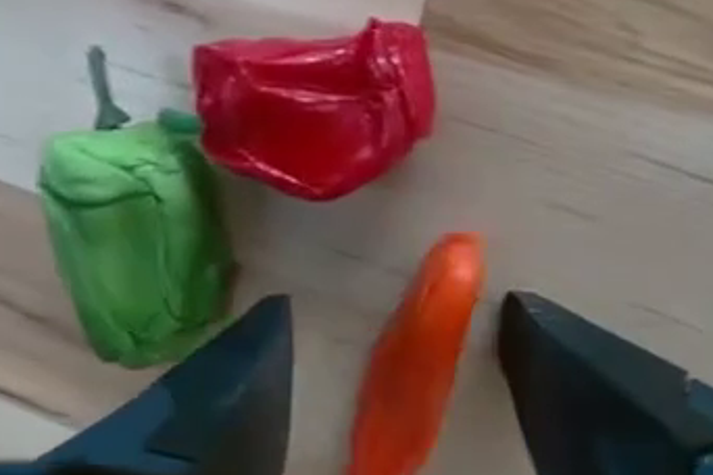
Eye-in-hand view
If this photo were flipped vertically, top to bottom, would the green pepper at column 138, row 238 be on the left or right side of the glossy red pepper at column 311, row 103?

Left.

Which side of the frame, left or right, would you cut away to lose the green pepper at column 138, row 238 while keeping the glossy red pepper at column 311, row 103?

Left.

